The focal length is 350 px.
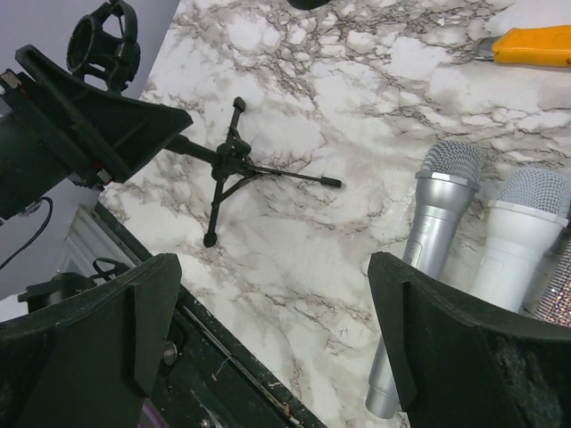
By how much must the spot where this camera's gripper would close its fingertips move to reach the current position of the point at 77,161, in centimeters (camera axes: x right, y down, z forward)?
(-14.1, -5.7, 9.4)

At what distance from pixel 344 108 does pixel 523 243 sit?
221 millimetres

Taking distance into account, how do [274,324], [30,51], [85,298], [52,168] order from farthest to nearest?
[274,324]
[52,168]
[30,51]
[85,298]

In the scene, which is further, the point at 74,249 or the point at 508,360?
the point at 74,249

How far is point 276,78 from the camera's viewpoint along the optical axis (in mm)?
444

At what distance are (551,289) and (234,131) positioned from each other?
360mm

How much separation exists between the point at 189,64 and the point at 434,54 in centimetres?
37.8

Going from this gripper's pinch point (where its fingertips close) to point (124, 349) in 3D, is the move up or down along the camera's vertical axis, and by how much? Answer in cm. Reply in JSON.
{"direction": "down", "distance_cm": 1.8}

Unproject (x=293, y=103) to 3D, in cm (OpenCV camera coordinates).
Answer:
(0.7, -13.5, 42.1)

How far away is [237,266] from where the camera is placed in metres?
0.431

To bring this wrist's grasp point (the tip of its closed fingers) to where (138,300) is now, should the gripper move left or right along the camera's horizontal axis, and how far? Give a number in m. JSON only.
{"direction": "left", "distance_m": 0.040}

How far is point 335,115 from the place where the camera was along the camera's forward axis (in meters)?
0.386

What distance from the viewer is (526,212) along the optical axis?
9.18 inches

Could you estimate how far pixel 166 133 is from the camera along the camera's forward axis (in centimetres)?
29.0

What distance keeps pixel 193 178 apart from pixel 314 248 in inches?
8.91

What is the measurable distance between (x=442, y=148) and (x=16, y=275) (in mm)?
750

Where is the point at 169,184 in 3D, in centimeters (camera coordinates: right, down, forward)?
(-17.9, -4.8, 53.1)

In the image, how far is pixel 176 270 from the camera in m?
0.144

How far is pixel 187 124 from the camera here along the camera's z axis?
0.304 meters

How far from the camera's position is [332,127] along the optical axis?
38.6 centimetres

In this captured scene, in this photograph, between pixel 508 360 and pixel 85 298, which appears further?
pixel 85 298

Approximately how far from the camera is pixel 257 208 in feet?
1.403

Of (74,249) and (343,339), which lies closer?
(343,339)

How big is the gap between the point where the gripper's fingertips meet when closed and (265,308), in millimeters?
264

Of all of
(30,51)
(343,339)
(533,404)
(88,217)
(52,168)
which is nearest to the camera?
(533,404)

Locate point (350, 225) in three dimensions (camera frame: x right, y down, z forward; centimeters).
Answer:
(6.3, 0.9, 35.6)

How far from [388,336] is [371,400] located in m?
0.208
